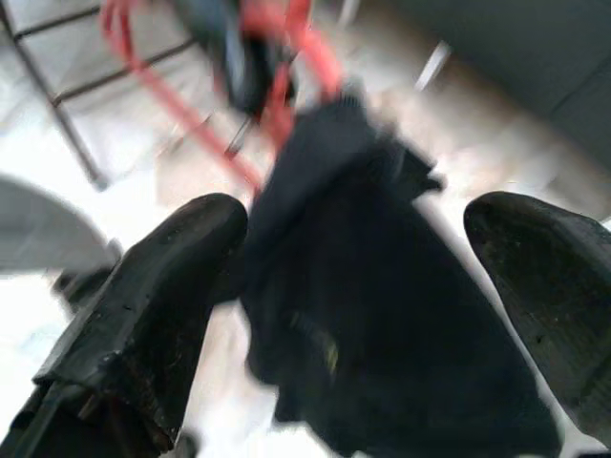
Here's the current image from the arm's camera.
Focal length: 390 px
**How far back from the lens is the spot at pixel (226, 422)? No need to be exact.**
The camera is 79 cm from the spot at pixel (226, 422).

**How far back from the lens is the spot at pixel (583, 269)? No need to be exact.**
The camera is 6 cm from the spot at pixel (583, 269).

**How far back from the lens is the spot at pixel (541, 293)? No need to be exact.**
The camera is 8 cm from the spot at pixel (541, 293).

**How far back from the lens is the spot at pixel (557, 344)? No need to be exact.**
The camera is 7 cm from the spot at pixel (557, 344).

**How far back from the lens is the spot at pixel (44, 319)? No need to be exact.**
The camera is 84 cm from the spot at pixel (44, 319).

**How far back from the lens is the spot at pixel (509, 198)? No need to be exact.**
The camera is 9 cm from the spot at pixel (509, 198).

